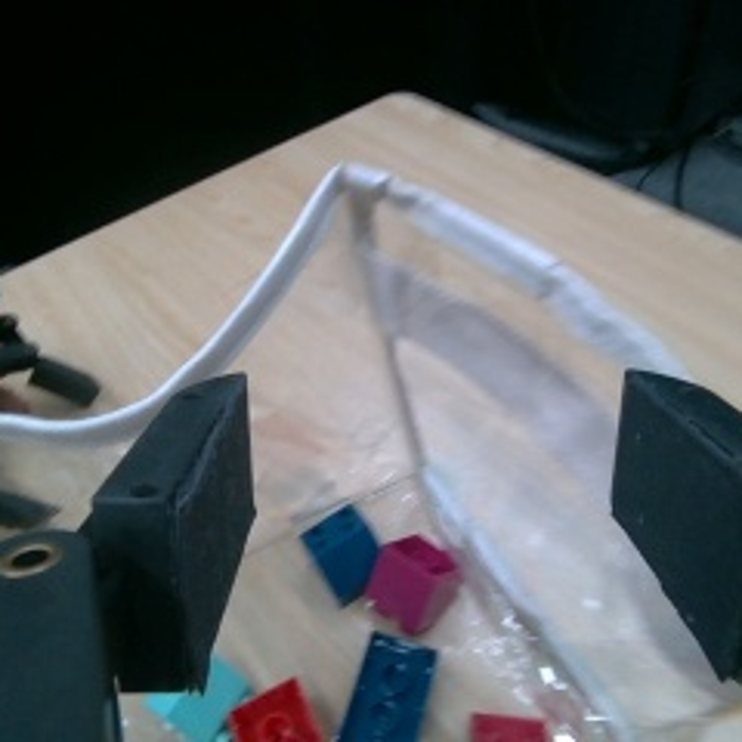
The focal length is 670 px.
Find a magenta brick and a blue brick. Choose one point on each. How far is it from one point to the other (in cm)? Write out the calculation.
Magenta brick: at (412, 582), depth ≈ 30.0 cm
Blue brick: at (341, 548), depth ≈ 31.6 cm
Gap in the image plane ≈ 3.4 cm
Depth gap = 31.6 - 30.0 = 1.6 cm
Total distance = √(gap in the image plane² + depth gap²) = √(3.4² + 1.6²) = 3.8 cm
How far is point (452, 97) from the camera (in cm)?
167.1
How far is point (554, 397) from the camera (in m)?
0.216
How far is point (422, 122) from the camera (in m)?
0.655
